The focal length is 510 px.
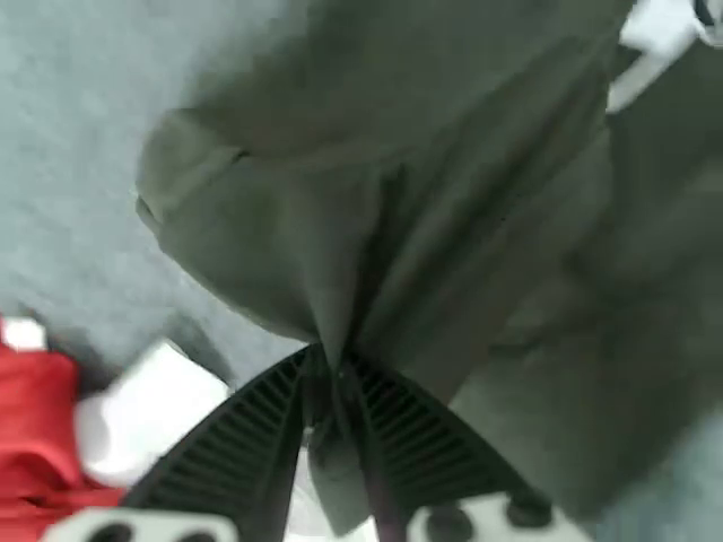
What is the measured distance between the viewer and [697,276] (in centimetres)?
20.1

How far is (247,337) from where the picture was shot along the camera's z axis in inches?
9.53

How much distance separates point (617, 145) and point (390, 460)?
164 mm

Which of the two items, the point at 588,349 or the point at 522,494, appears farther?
the point at 588,349

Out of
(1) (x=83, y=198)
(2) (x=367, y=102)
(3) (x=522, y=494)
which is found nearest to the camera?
(3) (x=522, y=494)

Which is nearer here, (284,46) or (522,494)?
(522,494)

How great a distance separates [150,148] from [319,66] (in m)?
0.080

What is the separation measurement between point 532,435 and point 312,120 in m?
0.161

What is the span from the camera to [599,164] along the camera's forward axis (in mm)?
198

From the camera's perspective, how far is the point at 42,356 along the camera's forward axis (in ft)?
0.808

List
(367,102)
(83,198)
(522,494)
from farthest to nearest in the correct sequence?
(83,198), (367,102), (522,494)

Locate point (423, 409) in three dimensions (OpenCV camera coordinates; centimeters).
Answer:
(1.3, 2.8, 10.3)

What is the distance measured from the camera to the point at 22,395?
0.238 meters

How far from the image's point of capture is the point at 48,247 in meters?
0.246

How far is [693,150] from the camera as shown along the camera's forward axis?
7.59 inches

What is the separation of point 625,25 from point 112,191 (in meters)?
0.224

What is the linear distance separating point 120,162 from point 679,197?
0.235 meters

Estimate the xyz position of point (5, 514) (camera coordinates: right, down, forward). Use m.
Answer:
(-0.138, 0.094, 0.196)

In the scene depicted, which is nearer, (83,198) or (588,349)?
(588,349)

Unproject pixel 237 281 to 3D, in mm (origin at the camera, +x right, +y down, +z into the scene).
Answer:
(-46, 4, 193)

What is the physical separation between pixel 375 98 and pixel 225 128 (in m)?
0.064

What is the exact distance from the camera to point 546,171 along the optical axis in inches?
7.66

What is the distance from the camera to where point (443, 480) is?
85mm
